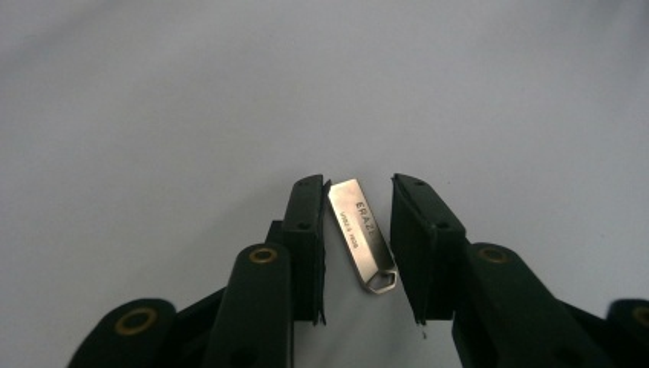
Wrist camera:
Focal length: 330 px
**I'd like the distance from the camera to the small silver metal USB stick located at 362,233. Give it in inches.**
4.4 inches

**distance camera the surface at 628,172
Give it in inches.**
5.4 inches

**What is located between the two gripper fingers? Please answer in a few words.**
A small silver USB stick.

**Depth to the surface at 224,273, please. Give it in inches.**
4.1 inches

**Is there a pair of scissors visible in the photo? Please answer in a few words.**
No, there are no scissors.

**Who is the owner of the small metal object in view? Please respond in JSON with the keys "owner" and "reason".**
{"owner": null, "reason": "The photo does not show who owns the object."}

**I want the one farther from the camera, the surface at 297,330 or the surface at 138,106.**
the surface at 138,106

